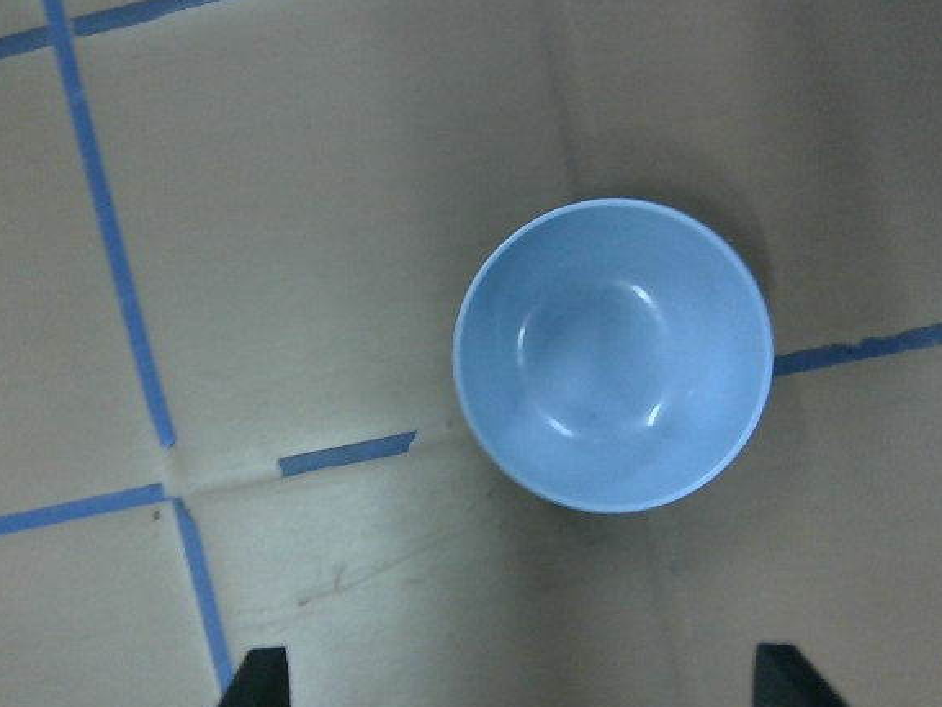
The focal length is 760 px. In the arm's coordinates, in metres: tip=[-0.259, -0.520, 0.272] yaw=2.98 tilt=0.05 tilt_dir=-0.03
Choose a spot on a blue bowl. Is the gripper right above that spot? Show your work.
Blue bowl: at (614, 349)
Where the gripper would land: (512, 451)
Offset right in the image ≈ 0.053 m
Offset up in the image ≈ 0.047 m
Image right, in the arm's axes = (cos(yaw), sin(yaw)) = (cos(2.98), sin(2.98)) = (-0.987, 0.161)
Image up, in the arm's axes = (-sin(yaw), cos(yaw)) = (-0.161, -0.987)
Move = offset right × image right + offset up × image up = 0.053 × (-0.987, 0.161) + 0.047 × (-0.161, -0.987) = (-0.060, -0.038) m
New position = tip + move = (-0.259, -0.520) + (-0.060, -0.038) = (-0.319, -0.558) m
Distance to move = √((-0.060)² + (-0.038)²) = 0.071 m
Lined up (within 0.02 m)? 0.071 ≥ 0.02, so no
